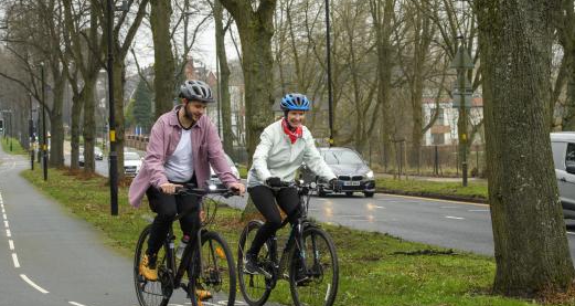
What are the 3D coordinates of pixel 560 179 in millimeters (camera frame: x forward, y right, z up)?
(19695, 5010, -487)

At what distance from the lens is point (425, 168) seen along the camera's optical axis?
54.7 meters

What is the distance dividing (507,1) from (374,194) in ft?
83.4

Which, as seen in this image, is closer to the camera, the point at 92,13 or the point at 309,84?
the point at 92,13

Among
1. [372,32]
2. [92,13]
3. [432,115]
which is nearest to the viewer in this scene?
[92,13]

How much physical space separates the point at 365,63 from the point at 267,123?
160 ft

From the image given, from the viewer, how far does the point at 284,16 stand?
65063mm

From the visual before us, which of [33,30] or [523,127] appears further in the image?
[33,30]

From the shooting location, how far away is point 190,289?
27.7 feet

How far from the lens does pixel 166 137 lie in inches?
333

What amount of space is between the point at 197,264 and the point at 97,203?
2004 centimetres

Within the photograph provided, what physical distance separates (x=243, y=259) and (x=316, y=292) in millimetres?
934

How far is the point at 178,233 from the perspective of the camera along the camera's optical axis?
16.8m

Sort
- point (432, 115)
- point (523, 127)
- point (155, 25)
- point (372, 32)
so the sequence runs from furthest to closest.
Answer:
point (432, 115) → point (372, 32) → point (155, 25) → point (523, 127)

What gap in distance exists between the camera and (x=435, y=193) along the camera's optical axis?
1252 inches

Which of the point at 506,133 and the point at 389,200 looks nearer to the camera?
the point at 506,133

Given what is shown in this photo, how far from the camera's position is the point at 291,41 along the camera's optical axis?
6633 cm

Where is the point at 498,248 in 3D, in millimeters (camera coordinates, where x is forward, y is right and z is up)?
(9230, 1815, -817)

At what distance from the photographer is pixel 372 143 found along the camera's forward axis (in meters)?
69.0

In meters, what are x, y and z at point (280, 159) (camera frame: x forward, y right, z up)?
(9.06, -0.06, -0.06)

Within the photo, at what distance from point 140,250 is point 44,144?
45.2 metres

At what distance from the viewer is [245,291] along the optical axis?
368 inches

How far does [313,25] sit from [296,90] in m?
8.60
